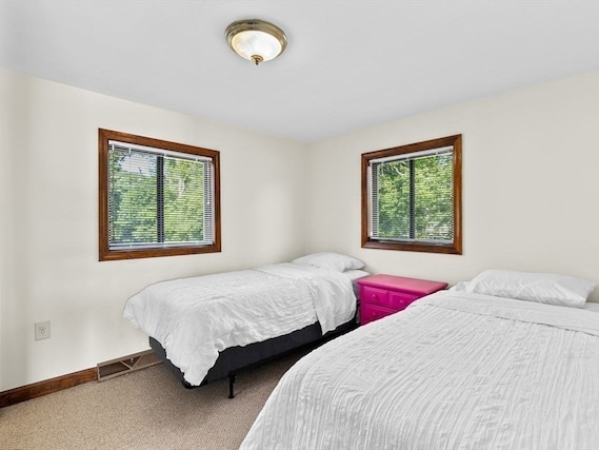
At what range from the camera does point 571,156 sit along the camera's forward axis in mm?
2294

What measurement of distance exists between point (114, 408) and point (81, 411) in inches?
8.2

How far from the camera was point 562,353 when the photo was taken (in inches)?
52.9

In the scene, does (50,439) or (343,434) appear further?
(50,439)

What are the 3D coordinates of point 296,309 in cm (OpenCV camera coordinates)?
(-2, 72, 269)

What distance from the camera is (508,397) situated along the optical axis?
1018 millimetres

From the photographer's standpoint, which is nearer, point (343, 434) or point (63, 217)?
point (343, 434)

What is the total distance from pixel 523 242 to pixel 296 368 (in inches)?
88.8

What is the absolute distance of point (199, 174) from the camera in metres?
3.48

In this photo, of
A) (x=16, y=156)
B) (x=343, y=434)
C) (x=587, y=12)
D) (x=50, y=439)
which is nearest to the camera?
(x=343, y=434)

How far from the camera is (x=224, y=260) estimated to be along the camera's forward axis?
11.7 feet

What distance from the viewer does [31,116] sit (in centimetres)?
248

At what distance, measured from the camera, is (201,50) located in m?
2.06

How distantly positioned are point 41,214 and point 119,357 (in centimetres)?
137

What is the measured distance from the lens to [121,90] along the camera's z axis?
2691mm

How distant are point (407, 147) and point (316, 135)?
124cm

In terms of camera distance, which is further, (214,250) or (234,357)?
(214,250)

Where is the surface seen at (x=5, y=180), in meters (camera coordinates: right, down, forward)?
(-2.14, -0.32, 2.38)

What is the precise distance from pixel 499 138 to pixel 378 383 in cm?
249

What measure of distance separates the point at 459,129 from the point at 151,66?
2.66 m

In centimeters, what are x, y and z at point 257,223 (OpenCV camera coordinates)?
(-51, -1, 387)

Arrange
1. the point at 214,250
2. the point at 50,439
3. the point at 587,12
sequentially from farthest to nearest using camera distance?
1. the point at 214,250
2. the point at 50,439
3. the point at 587,12

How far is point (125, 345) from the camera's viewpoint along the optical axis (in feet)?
9.54
